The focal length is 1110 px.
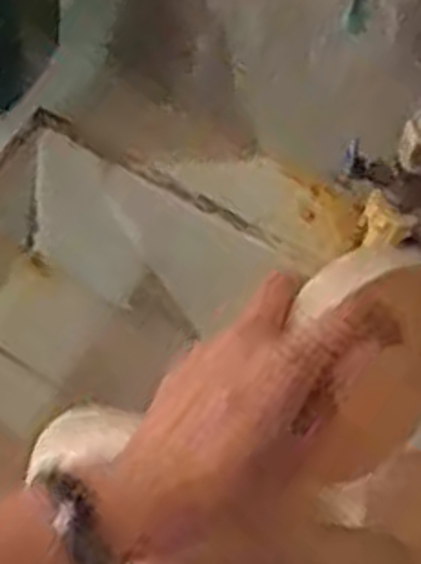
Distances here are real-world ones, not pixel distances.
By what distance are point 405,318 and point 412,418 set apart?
0.055m

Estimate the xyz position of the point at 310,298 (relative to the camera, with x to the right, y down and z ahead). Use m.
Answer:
(0.045, 0.007, 0.517)

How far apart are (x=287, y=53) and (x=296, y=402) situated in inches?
15.11

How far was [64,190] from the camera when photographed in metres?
1.043

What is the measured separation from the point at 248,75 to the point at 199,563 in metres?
0.399

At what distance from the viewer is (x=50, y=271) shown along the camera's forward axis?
1062mm

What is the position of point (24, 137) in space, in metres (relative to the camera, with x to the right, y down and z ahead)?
(-0.149, -0.115, 0.882)

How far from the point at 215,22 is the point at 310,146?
4.81 inches

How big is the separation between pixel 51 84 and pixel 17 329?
0.953 ft

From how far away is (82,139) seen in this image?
0.908 m

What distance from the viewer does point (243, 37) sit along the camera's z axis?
81.0cm

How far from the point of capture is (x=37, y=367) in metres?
1.074

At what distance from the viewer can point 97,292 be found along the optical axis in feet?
3.457

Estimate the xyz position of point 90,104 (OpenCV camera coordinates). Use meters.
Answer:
(-0.098, -0.144, 0.895)

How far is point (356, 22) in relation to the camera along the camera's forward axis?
0.691 meters

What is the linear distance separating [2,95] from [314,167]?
254mm

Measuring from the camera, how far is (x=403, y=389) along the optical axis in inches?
23.31

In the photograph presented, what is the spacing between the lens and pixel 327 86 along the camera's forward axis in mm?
802
